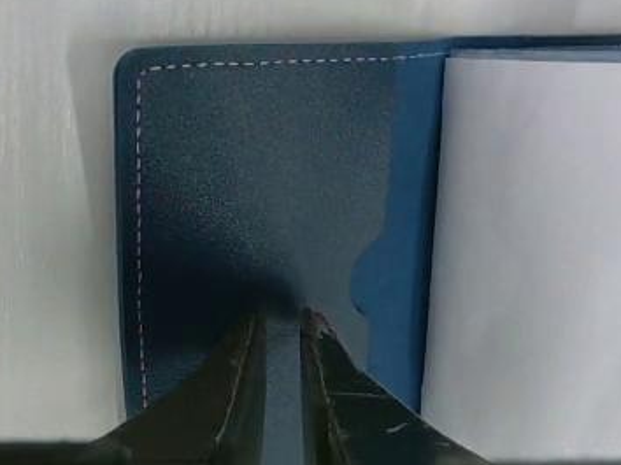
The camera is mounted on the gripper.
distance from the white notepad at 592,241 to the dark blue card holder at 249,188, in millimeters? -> Roughly 72 mm in a straight line.
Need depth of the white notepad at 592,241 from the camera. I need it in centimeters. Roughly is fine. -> About 15 cm.
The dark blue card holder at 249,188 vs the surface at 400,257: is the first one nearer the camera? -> Yes.
